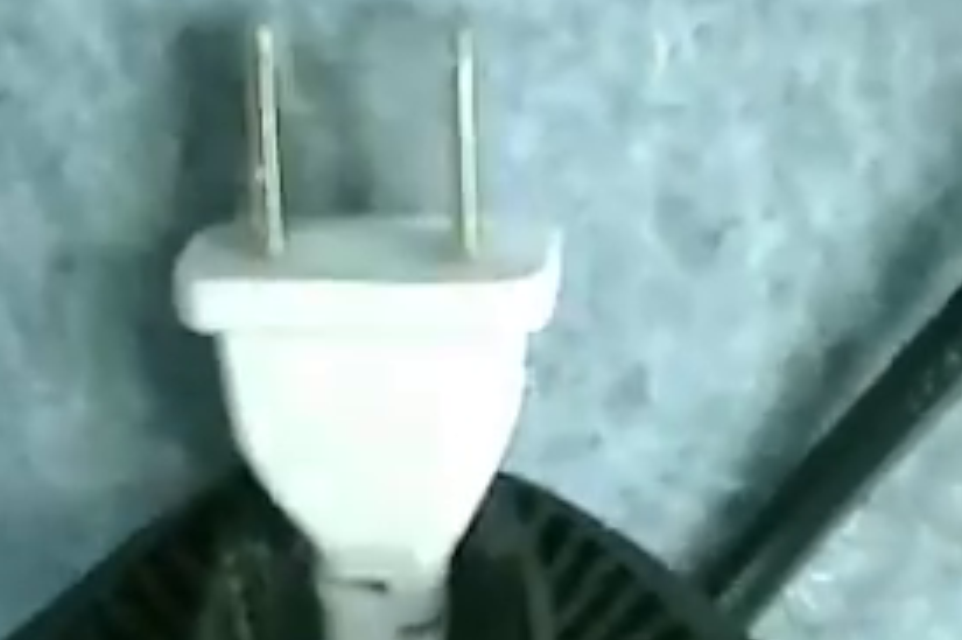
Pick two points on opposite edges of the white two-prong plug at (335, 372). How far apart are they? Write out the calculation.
Physical size ≈ 1.9 cm
Edges: (219, 343), (514, 417)
Size in the image = √((514 - 219)² + (417 - 343)²) = 304 px
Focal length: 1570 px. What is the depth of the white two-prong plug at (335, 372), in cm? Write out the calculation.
Distance from the camera = focal length × physical size / size in the image = 1570 × 1.9 / 304 = 9.8 cm
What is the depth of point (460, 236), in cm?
9.7
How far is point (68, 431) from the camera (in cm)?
10.6
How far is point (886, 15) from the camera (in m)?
0.10
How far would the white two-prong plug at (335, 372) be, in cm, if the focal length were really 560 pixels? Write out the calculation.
Distance from the camera = focal length × physical size / size in the image = 560 × 1.9 / 304 = 3.5 cm
